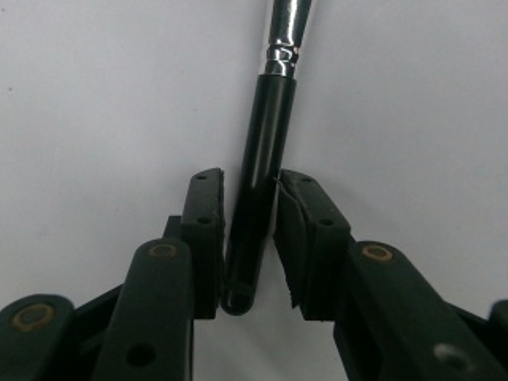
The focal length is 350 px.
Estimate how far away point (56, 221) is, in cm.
11.9
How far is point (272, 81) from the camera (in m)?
0.09
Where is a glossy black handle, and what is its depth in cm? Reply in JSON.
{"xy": [273, 96], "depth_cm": 8.7}
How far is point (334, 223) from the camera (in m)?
0.07
